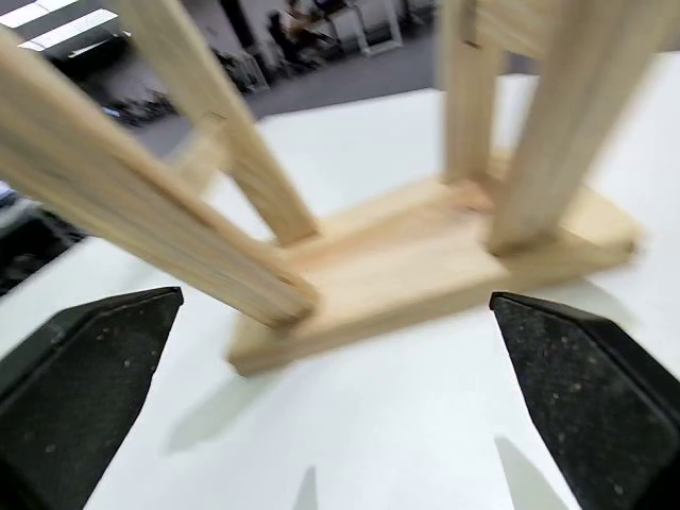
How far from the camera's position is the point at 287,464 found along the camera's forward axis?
185 mm

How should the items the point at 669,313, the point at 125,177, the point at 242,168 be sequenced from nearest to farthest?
the point at 125,177, the point at 669,313, the point at 242,168

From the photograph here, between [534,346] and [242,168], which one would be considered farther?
[242,168]

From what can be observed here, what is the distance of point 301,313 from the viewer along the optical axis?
23.2 centimetres

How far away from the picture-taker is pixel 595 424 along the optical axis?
6.0 cm

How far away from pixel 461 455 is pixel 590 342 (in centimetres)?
11.7

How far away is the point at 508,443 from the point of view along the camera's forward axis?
149 mm

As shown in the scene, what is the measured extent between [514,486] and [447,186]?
22.2 centimetres

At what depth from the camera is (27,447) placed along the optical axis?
0.165 ft

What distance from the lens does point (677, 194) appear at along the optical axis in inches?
8.03

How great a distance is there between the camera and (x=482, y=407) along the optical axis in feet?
0.541

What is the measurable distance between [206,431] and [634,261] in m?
0.291

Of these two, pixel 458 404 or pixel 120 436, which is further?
pixel 458 404

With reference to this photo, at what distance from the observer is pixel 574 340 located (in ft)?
0.216

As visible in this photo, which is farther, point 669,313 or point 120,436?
point 669,313

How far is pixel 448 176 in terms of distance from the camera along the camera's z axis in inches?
10.95

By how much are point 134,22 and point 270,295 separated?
0.597 feet

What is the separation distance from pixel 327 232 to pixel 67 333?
253 mm

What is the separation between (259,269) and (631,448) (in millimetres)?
169

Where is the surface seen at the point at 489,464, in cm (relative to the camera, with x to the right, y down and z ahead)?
(6.8, 8.6, 14.5)

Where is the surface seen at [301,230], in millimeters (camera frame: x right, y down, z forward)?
(-35, -42, 303)

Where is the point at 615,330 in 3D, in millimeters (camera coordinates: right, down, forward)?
(54, 11, 63)

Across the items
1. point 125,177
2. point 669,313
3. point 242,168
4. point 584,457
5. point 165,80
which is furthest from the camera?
point 242,168
